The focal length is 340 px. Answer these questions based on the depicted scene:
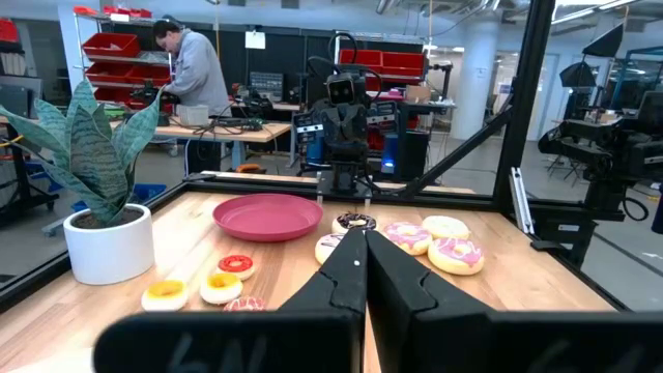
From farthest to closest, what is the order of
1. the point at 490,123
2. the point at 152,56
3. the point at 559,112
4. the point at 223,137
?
1. the point at 559,112
2. the point at 152,56
3. the point at 223,137
4. the point at 490,123

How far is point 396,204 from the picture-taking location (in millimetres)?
763

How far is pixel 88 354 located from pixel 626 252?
319.2cm

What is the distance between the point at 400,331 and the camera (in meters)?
0.07

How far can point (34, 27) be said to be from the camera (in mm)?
4061

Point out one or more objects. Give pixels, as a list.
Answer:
- person [197, 77]

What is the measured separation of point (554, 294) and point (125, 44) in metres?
4.48

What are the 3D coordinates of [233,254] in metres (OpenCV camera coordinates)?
(-0.152, 0.097, 0.506)

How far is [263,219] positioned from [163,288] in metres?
0.26

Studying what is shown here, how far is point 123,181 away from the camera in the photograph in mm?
410

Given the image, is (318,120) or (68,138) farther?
(318,120)

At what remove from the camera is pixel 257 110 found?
241.1 centimetres

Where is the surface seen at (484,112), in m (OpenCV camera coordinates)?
(2.022, -1.048, 4.507)

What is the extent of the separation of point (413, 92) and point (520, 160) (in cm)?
273.7

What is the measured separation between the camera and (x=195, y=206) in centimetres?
67.9

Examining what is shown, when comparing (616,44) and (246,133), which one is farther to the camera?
(616,44)

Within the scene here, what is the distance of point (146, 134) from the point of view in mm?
427

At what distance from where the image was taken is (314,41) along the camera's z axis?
400.9 cm
